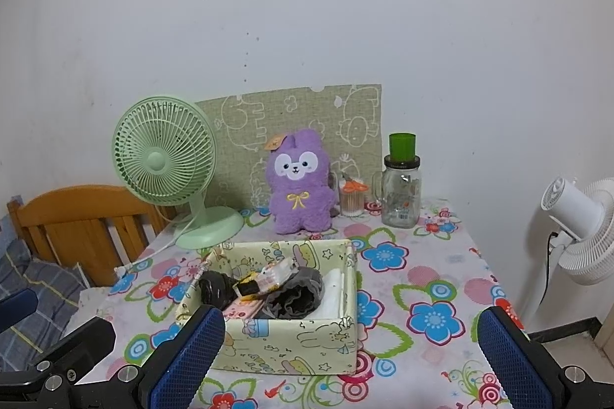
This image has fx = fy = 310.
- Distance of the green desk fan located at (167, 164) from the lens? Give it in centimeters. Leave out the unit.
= 46.1
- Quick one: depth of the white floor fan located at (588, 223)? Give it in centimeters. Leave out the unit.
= 56.6
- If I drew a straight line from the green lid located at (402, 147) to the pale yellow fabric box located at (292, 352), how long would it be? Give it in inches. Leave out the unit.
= 16.3
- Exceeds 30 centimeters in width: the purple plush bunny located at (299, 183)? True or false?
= False
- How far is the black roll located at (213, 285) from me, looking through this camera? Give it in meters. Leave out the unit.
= 0.331
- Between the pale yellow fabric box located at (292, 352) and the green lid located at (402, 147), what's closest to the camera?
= pale yellow fabric box
